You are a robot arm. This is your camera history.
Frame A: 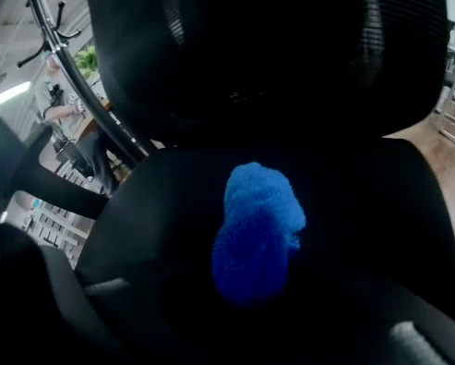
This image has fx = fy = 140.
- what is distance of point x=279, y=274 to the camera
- Roughly 68 millimetres
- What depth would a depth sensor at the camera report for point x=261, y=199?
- Roughly 87 millimetres
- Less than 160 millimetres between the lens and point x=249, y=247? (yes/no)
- Yes
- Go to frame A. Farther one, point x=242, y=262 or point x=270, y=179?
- Point x=270, y=179
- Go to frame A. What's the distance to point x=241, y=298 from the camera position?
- Roughly 68 millimetres
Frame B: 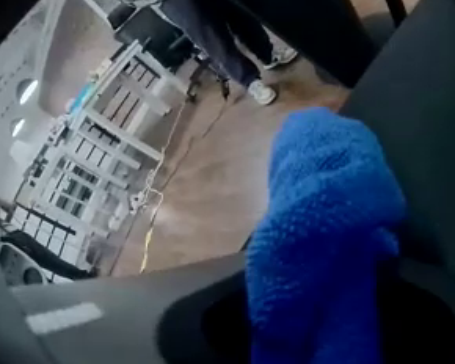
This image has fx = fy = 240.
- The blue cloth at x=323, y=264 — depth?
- Roughly 68 millimetres
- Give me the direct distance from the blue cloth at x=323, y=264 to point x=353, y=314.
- Roughly 22 millimetres
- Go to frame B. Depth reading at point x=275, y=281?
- Roughly 73 millimetres
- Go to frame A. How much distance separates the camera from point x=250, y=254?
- Roughly 72 millimetres
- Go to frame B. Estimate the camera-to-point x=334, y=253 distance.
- Roughly 67 millimetres
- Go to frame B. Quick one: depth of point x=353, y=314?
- Roughly 68 millimetres
